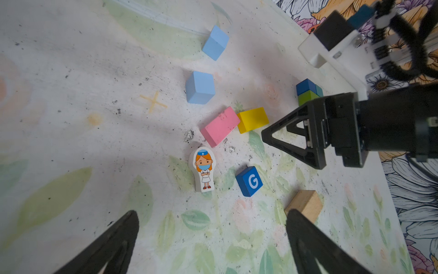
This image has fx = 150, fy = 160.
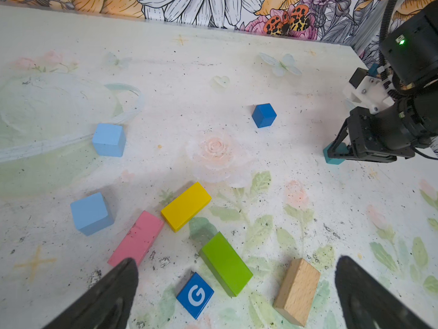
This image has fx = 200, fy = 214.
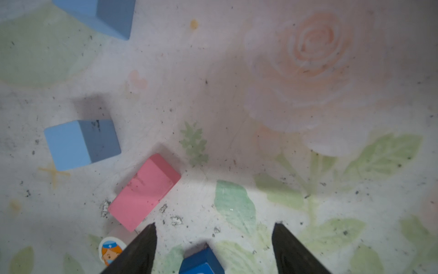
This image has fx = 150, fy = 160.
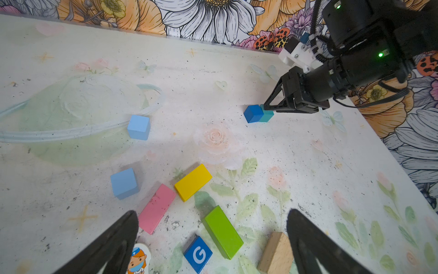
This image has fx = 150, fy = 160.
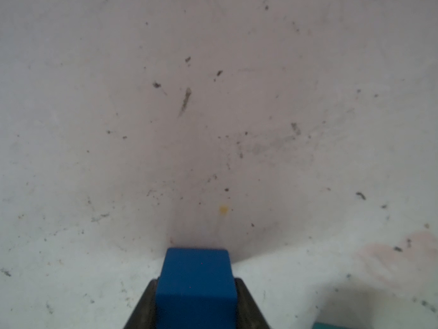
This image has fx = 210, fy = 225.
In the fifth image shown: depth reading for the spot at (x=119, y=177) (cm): 9.9
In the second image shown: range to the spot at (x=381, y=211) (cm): 35.2
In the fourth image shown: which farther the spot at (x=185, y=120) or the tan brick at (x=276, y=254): spot at (x=185, y=120)
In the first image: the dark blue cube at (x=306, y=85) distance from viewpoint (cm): 36.6
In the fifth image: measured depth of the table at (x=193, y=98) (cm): 9.4
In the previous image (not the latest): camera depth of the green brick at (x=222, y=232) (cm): 22.5
